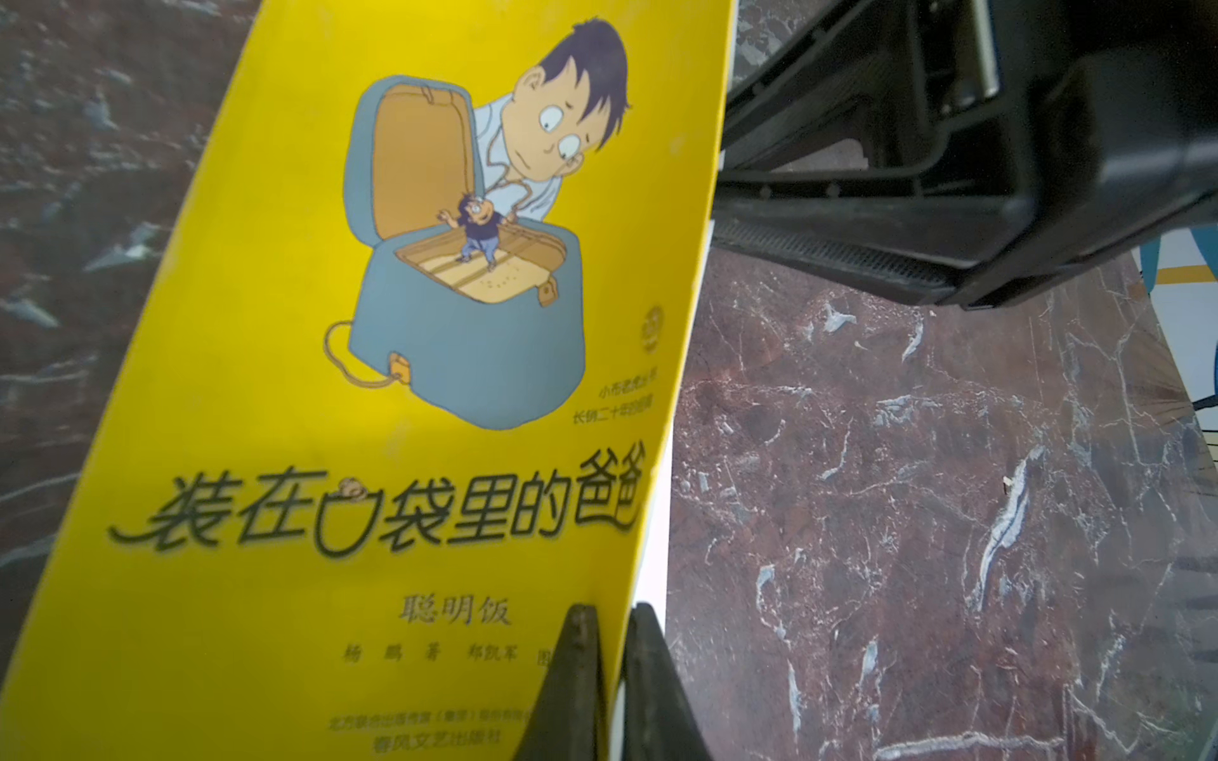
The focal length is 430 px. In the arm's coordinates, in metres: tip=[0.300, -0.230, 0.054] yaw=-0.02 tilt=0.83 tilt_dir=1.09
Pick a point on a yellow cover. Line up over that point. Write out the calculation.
Yellow cover: at (365, 484)
Going straight down, the gripper lands at: (547, 586)
Offset right in the image: about -0.053 m
Offset up in the image: about 0.028 m
Image right, in the arm's axes = (cos(yaw), sin(yaw)) = (cos(-0.02), sin(-0.02)) = (1.000, -0.020)
Image up, in the arm's axes = (-sin(yaw), cos(yaw)) = (0.020, 1.000)
Move = offset right * image right + offset up * image up = -0.053 * (1.000, -0.020) + 0.028 * (0.020, 1.000) = (-0.052, 0.029) m
Target = tip + move = (0.300, -0.230) + (-0.052, 0.029) = (0.248, -0.201) m
Length of the move = sqrt((-0.052)^2 + 0.029^2) = 0.060 m
Lined up already (within 0.02 m)? 0.060 >= 0.02, so no
